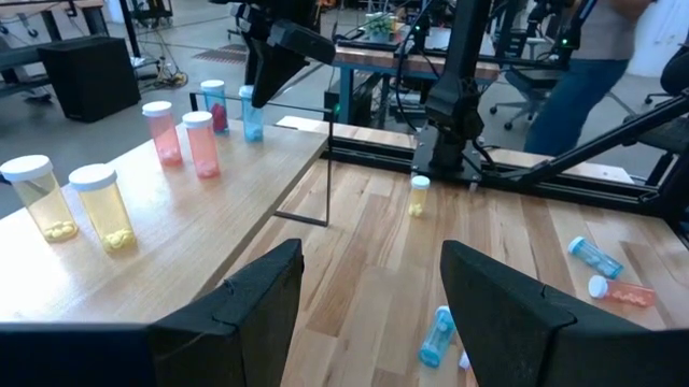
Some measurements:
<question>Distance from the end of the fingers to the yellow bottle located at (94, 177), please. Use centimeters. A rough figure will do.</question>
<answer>~22 centimetres</answer>
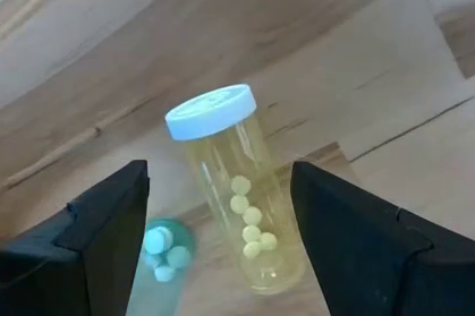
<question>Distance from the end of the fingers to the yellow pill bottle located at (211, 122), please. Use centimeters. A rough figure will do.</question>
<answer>~2 centimetres</answer>
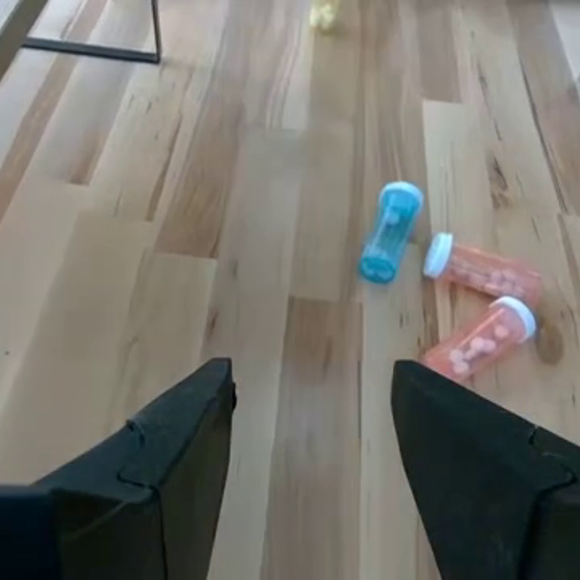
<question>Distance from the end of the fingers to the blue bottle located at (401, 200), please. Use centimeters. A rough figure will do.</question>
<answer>~24 centimetres</answer>
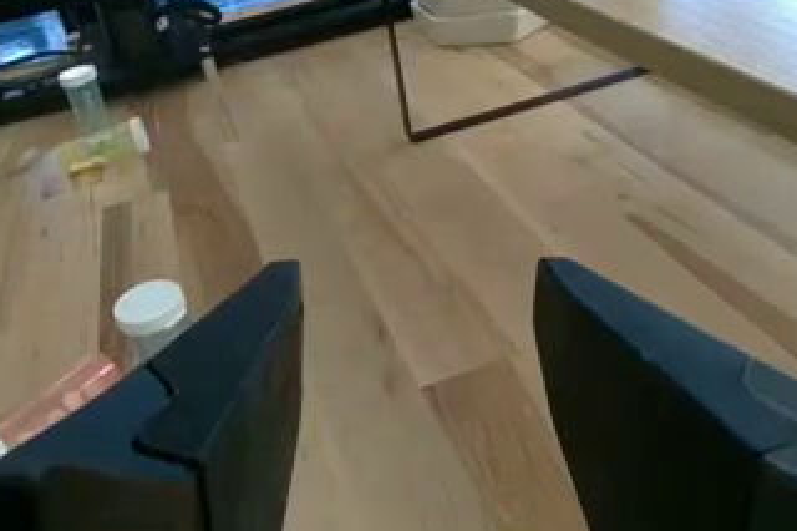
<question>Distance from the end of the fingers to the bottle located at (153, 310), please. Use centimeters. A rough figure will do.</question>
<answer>~21 centimetres</answer>
